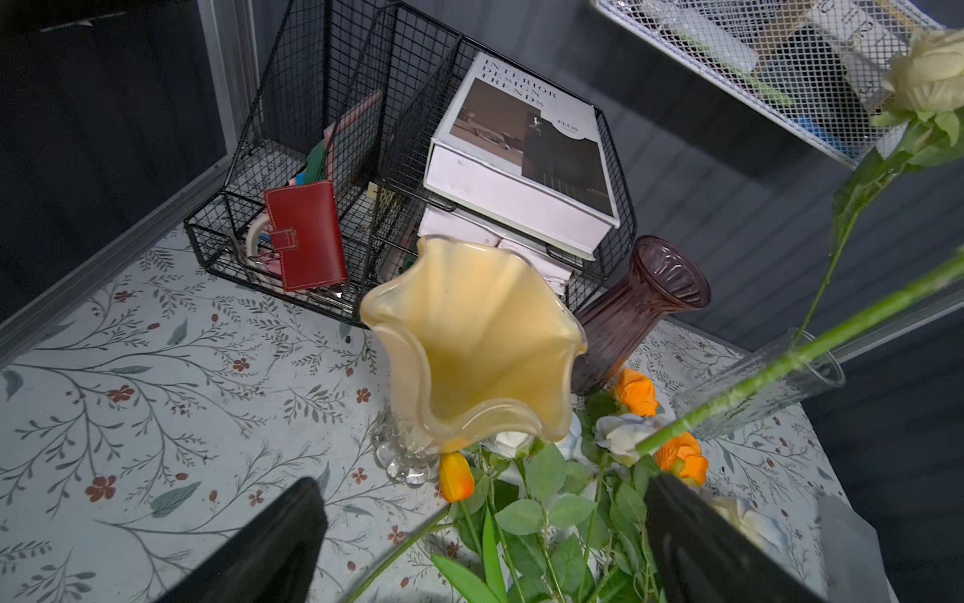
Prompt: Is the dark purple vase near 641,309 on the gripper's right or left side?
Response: Right.

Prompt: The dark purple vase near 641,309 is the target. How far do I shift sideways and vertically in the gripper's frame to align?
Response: Right by 18.1 centimetres / down by 9.2 centimetres.

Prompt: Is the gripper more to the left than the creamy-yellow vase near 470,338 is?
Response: Nope.

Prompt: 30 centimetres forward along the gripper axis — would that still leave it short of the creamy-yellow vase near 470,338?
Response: Nope.

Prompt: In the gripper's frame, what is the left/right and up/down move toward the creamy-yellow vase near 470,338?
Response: Left by 1.0 centimetres / down by 7.3 centimetres.

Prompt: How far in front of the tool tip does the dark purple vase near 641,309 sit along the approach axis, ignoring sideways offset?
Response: 27.5 centimetres.

